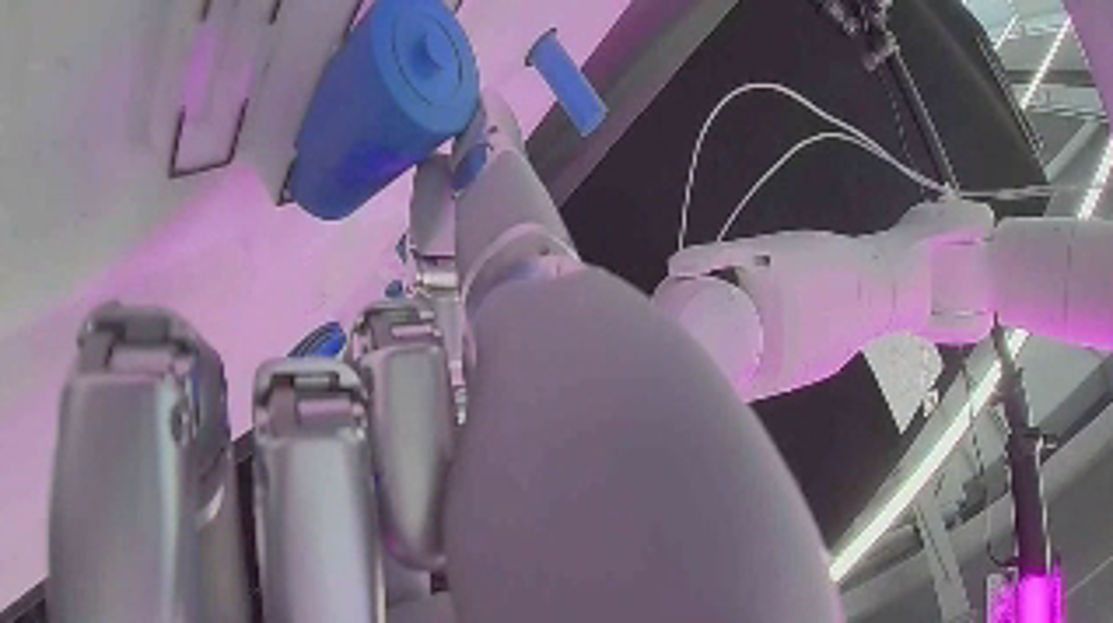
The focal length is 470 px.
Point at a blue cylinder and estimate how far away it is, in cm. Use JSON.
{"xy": [400, 82], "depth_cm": 9.9}
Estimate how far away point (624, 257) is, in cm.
76.4
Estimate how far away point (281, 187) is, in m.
0.13
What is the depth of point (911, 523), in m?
2.37
